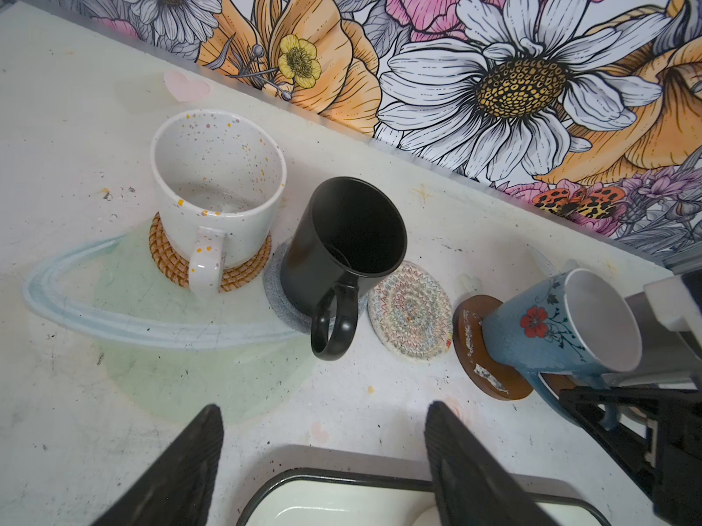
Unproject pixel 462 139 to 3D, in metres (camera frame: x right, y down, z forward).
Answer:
(0.170, -0.180, 0.469)

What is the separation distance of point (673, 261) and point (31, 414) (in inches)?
39.98

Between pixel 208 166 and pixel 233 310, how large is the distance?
0.394 feet

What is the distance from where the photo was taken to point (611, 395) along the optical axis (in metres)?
0.24

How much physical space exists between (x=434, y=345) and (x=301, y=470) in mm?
171

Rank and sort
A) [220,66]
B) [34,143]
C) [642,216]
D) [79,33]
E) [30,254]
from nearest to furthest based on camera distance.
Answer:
[30,254], [34,143], [79,33], [220,66], [642,216]

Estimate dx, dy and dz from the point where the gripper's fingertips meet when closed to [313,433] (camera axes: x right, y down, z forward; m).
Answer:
(-0.022, 0.081, 0.147)

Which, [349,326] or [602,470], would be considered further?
[602,470]

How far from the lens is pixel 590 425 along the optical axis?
0.25 m

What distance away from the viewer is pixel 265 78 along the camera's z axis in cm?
40.2

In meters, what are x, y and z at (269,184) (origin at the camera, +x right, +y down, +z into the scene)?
(-0.068, -0.061, 0.237)

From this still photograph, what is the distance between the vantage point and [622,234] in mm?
639

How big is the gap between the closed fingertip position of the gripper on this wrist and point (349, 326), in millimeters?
110

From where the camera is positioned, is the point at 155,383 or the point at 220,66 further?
the point at 220,66

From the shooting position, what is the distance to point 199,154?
9.06 inches

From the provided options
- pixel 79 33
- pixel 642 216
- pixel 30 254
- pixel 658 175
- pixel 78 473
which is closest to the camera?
pixel 78 473

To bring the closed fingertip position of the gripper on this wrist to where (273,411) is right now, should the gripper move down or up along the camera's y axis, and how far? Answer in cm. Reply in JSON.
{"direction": "down", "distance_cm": 6.3}

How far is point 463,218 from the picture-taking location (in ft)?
1.46

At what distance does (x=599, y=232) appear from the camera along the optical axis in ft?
2.09

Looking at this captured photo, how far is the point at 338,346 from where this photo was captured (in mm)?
207

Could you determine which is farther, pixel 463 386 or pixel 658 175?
pixel 658 175

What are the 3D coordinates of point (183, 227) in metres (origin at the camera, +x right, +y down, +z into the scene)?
(-0.112, -0.022, 0.186)

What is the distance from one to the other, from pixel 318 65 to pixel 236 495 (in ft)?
1.45

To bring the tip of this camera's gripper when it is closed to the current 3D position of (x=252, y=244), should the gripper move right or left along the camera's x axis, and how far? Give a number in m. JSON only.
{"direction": "left", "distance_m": 0.070}

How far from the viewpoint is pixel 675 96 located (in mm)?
404

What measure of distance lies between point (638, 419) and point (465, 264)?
20.6 centimetres

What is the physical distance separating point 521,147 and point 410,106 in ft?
0.62
